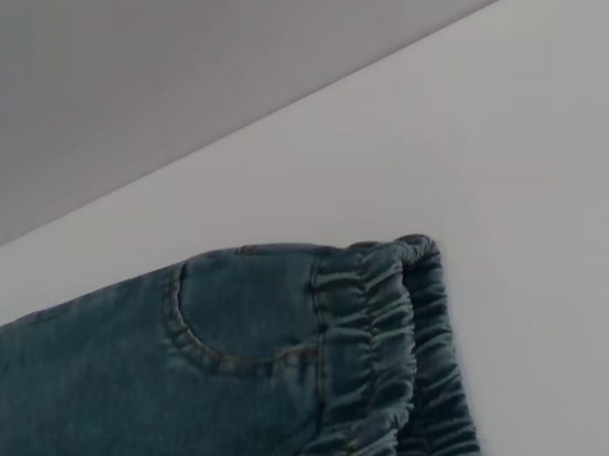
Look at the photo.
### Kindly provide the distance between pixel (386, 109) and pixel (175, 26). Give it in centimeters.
12.9 centimeters

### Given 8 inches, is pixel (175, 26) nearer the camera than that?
no

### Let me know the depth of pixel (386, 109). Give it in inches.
19.0 inches

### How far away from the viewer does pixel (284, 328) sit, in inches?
16.5 inches

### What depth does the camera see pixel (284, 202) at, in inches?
19.1 inches

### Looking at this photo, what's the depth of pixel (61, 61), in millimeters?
444 millimeters

